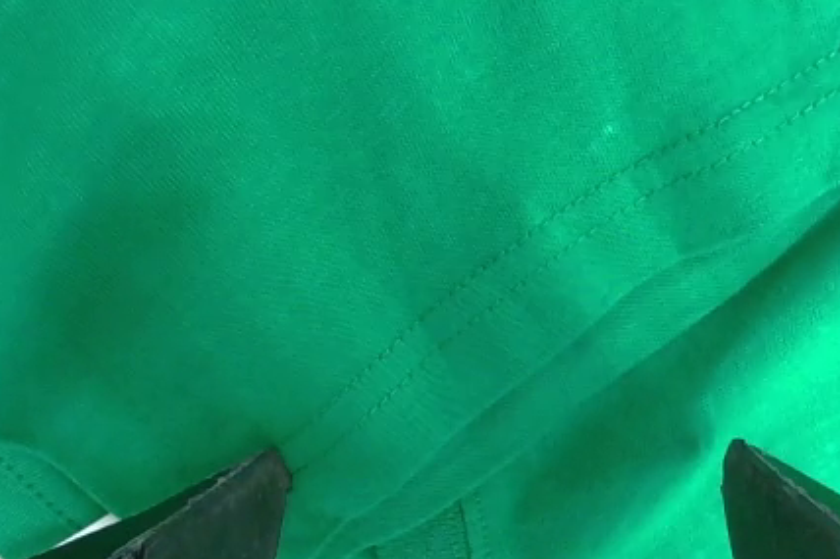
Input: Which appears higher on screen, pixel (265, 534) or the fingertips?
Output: The fingertips.
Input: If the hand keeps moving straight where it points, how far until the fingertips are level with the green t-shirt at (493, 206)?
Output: Roughly 1.1 inches.
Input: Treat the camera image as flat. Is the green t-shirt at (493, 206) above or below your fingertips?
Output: Above.
